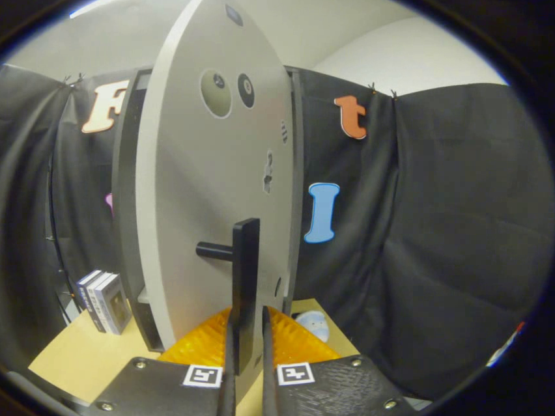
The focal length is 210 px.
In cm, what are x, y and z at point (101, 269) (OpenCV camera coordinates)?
(-62.9, 24.1, 54.8)

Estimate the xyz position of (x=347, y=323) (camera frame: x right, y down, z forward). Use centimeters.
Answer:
(46.7, 81.0, 110.2)

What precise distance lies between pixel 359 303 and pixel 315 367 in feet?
4.158

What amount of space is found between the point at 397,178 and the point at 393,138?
0.235 metres

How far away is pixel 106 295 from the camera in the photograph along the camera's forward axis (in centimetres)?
23.9

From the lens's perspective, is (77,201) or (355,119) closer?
(77,201)

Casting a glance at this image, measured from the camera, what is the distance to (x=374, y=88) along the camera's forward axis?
2.826ft

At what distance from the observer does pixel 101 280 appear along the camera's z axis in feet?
0.827

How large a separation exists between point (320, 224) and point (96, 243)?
93.0 cm

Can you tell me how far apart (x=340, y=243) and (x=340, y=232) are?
60 mm

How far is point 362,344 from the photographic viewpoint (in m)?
1.049

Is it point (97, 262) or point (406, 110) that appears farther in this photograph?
point (406, 110)

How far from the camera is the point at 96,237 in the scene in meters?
0.542

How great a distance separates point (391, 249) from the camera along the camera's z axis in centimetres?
98.4

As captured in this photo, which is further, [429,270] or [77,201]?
[429,270]

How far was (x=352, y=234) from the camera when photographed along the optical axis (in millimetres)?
965

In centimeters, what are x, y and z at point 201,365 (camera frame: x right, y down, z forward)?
(-3.0, 7.6, 6.1)

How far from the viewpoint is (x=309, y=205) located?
0.928 m

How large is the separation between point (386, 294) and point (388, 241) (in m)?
0.337

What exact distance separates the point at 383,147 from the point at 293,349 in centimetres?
108.6

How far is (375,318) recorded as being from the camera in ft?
3.297
